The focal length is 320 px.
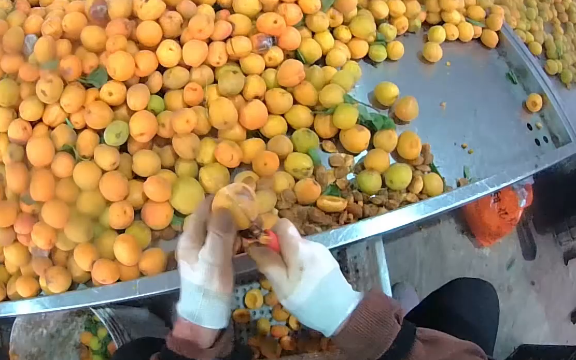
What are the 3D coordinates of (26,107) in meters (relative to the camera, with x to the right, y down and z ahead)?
(-0.395, -0.118, 0.357)

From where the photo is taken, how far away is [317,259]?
307 mm

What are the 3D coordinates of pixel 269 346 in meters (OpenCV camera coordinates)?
(-0.039, 0.415, 0.719)

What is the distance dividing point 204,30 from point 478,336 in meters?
0.589

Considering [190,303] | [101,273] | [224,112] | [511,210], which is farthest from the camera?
[511,210]

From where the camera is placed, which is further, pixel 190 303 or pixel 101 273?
pixel 101 273

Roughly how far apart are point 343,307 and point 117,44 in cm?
45.2

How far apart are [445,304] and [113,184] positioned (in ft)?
1.656

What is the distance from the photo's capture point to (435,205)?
1.447ft

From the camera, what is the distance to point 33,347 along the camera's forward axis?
47.2cm

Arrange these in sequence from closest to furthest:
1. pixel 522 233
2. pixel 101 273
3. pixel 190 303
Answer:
pixel 190 303
pixel 101 273
pixel 522 233

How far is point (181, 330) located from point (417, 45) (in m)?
0.717

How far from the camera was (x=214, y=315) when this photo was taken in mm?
287

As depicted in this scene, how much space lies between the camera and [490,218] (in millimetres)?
783

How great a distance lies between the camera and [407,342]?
0.292 meters

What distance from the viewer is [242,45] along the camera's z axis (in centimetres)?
47.7

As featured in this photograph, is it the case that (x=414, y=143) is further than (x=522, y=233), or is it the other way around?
(x=522, y=233)

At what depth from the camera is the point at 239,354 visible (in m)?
0.334

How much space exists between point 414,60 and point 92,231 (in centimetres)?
70.3

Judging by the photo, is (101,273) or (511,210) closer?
(101,273)

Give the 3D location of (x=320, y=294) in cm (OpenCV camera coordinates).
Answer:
(3.4, 11.2, 29.9)

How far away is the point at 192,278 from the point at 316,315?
0.126 m

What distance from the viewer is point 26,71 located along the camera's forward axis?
34.8cm
